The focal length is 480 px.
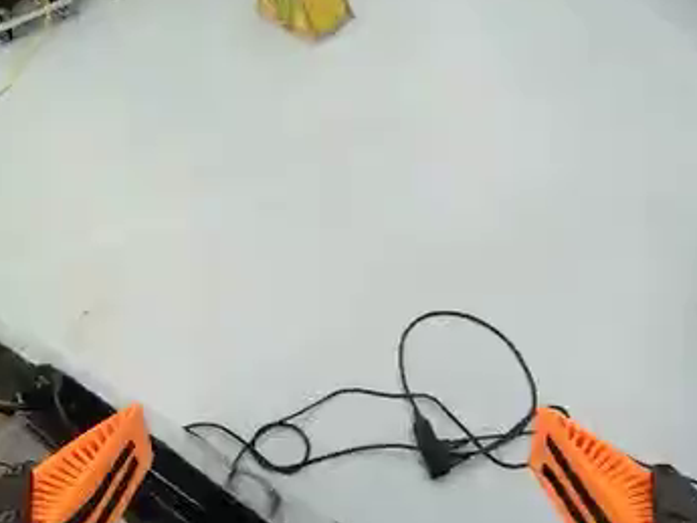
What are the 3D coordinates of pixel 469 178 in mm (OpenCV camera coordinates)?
(342, -229, 1401)

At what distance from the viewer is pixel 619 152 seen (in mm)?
1356

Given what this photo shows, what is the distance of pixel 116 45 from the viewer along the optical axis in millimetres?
2279

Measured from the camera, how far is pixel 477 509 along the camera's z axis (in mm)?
903

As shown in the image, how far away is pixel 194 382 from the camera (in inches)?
46.61

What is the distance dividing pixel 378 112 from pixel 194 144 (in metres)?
0.650

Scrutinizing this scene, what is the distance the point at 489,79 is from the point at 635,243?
2.415ft

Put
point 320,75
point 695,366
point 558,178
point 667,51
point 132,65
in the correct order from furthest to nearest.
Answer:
1. point 132,65
2. point 320,75
3. point 667,51
4. point 558,178
5. point 695,366

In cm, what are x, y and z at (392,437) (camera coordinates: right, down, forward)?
(9.7, 38.1, 101.2)

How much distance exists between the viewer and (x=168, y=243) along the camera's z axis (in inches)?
58.28

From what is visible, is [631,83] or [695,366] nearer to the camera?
[695,366]

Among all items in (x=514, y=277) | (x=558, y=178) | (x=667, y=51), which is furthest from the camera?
(x=667, y=51)

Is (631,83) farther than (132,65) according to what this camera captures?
No

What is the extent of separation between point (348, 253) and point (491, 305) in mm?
405

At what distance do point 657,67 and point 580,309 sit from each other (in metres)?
0.893

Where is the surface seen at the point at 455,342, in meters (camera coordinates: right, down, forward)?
(0.250, 0.190, 1.117)

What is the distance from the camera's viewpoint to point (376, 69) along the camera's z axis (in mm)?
1776

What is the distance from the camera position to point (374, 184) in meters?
1.458

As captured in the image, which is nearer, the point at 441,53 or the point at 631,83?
the point at 631,83

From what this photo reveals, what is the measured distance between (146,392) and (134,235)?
55.8 centimetres

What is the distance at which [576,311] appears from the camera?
3.631ft

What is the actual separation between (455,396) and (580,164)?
0.752m

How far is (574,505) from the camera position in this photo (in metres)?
0.144
